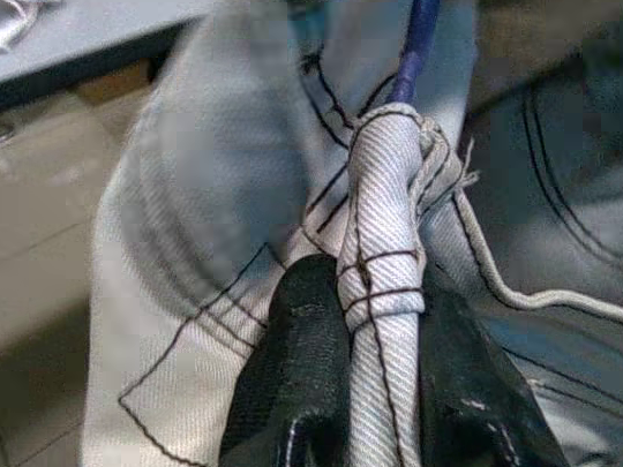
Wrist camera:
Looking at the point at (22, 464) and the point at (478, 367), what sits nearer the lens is the point at (478, 367).
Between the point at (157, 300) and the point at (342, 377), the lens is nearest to the point at (342, 377).
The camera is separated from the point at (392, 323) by 6.5 cm.
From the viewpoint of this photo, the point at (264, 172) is 10.4 cm away.
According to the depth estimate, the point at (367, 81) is 10.1 cm from the camera.
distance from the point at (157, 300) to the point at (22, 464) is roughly 101.6 cm
